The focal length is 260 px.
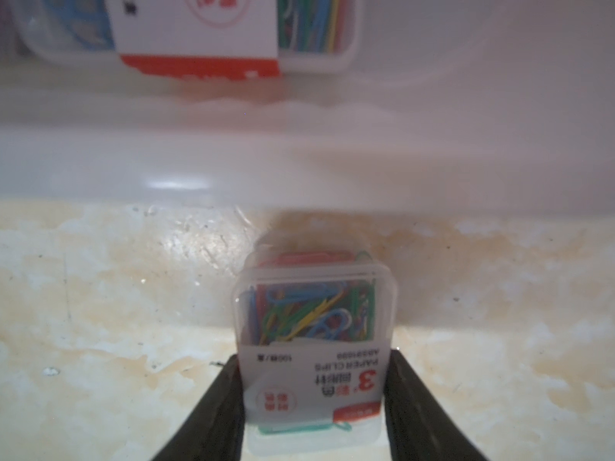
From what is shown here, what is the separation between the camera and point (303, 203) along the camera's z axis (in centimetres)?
9.6

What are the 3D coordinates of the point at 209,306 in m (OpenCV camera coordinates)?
(-0.041, 0.030, 0.110)

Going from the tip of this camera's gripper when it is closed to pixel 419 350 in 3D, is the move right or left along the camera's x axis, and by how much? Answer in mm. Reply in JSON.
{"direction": "right", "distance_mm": 50}

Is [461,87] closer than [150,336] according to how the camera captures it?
Yes

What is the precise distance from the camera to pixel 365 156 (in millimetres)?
89

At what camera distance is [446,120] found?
8.5cm

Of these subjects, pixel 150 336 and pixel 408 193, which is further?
pixel 150 336

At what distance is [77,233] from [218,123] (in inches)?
2.70

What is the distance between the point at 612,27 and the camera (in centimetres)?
7.5

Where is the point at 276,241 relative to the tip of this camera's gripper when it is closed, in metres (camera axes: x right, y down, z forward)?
(-0.014, -0.046, 0.005)

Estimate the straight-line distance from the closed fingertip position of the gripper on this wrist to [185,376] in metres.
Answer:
0.07

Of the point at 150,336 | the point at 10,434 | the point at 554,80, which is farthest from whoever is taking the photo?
the point at 10,434

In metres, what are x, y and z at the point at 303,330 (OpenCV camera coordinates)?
(-0.001, 0.030, 0.083)

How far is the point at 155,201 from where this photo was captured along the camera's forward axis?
9.5cm

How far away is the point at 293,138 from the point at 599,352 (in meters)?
0.17

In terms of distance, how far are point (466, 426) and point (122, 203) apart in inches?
7.60

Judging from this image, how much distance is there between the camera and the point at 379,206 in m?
0.10

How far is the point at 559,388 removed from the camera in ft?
0.42

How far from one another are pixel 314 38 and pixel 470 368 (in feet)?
0.48

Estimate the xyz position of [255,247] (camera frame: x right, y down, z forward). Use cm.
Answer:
(-2.0, 0.6, 10.1)

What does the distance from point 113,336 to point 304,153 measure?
112mm

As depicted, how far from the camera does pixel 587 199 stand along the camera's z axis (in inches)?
3.72

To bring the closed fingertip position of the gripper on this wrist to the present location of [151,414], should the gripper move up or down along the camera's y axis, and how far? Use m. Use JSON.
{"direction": "down", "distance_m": 0.039}

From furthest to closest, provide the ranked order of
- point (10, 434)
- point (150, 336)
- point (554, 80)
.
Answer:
point (10, 434), point (150, 336), point (554, 80)

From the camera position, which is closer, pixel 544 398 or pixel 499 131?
pixel 499 131

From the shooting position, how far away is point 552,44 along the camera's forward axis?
7.7 centimetres

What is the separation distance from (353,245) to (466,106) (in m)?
0.06
